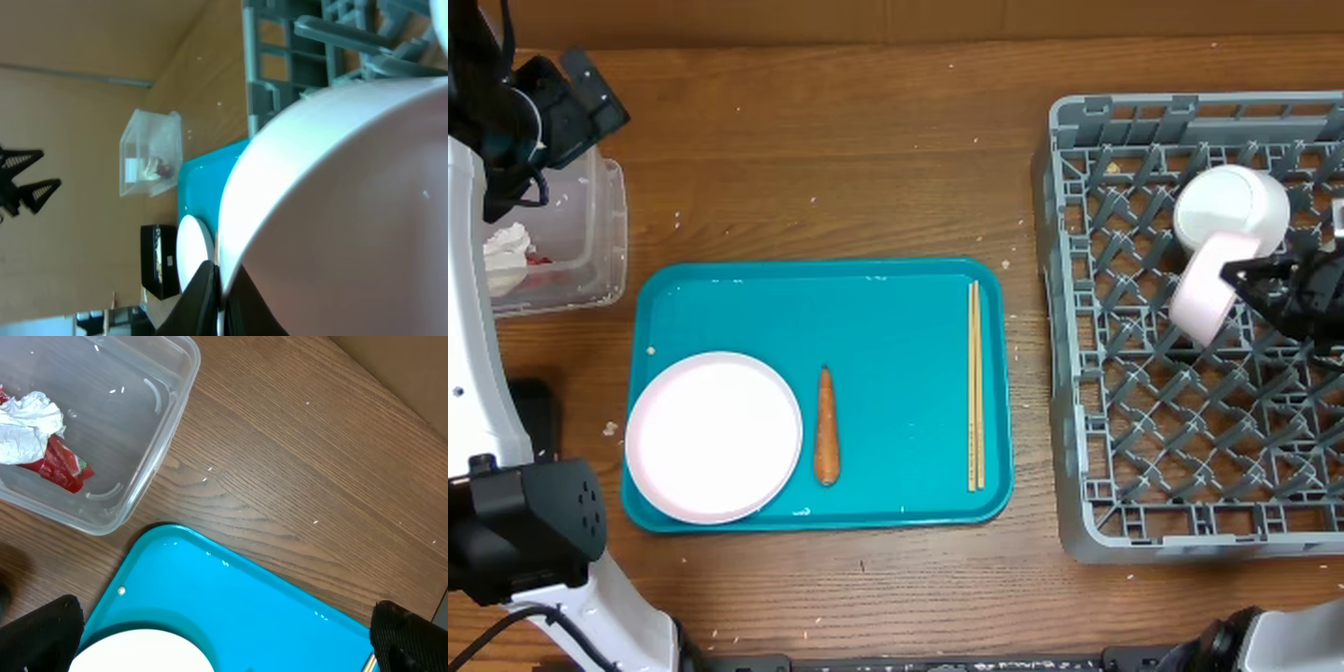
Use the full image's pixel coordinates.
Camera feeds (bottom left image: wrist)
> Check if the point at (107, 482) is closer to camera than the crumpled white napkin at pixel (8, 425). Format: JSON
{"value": false}
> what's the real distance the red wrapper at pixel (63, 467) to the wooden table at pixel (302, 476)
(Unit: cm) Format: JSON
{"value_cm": 28.3}
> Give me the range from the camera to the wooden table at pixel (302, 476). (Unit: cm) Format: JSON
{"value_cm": 40.4}
